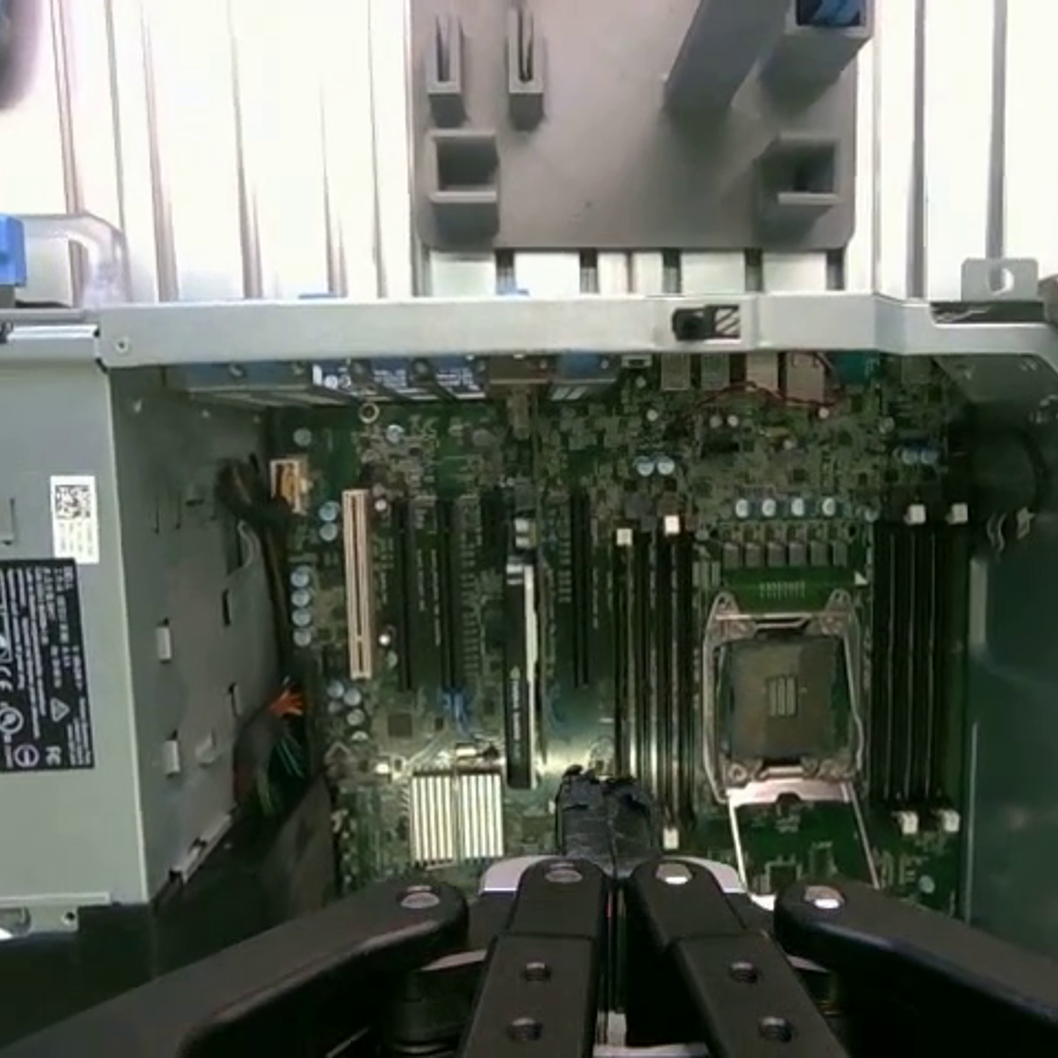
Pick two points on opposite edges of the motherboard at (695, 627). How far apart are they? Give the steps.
Actual span ≈ 31.7 cm
Edge pixels: (290, 617), (962, 634)
Span in pixels = √((962 - 290)² + (634 - 617)²) = 672 px
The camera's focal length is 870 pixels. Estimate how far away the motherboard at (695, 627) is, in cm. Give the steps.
Distance from the camera = focal length × actual span / span in pixels = 870 × 31.7 / 672 = 41.0 cm
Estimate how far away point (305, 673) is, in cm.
38.6
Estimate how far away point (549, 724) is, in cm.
41.1
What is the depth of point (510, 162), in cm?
40.2
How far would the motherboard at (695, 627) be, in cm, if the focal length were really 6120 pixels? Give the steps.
Distance from the camera = focal length × actual span / span in pixels = 6120 × 31.7 / 672 = 288.7 cm
